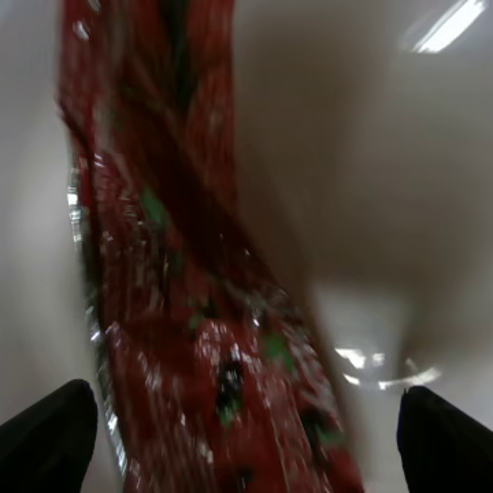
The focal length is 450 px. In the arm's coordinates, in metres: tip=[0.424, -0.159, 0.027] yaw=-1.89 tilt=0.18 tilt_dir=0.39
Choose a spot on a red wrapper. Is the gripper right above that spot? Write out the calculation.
Red wrapper: pixel (207, 343)
Going straight down, the gripper lands at: (249, 380)
Error right in the picture: about -0.010 m
Error up in the picture: about 0.009 m
Picture right, in the arm's axes = (cos(yaw), sin(yaw)) = (cos(-1.89), sin(-1.89)) = (-0.314, -0.949)
Picture up, in the arm's axes = (-sin(yaw), cos(yaw)) = (0.949, -0.314)
Move = error right * picture right + error up * picture up = -0.010 * (-0.314, -0.949) + 0.009 * (0.949, -0.314) = (0.012, 0.007) m
New position = tip + move = (0.424, -0.159) + (0.012, 0.007) = (0.436, -0.152) m
Distance to move = sqrt(0.012^2 + 0.007^2) = 0.014 m
Lined up (within 0.02 m)? 0.014 < 0.02, so yes
